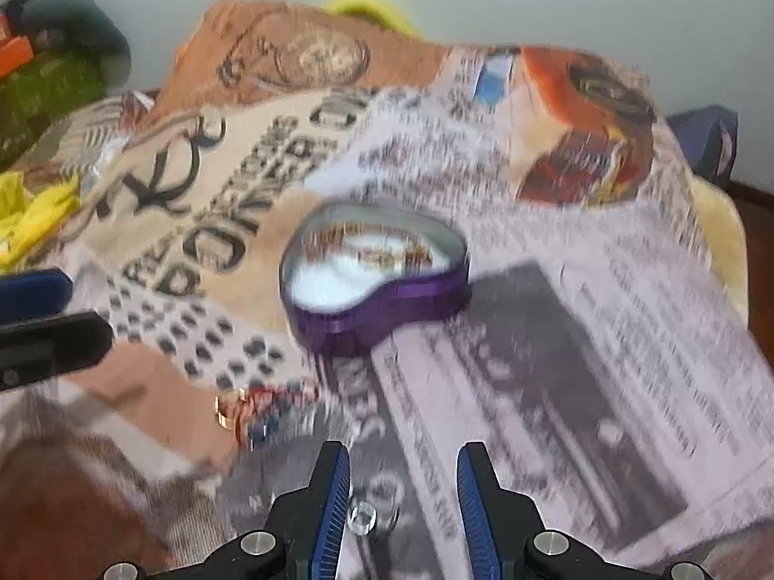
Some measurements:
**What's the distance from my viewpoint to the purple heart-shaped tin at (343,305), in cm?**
20.9 cm

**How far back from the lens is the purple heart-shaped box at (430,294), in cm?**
22.8 cm

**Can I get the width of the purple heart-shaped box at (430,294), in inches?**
3.8 in

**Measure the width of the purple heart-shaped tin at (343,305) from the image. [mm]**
96 mm

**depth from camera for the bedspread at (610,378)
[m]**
0.209 m

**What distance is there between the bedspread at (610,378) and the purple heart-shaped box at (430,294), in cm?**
10.0 cm

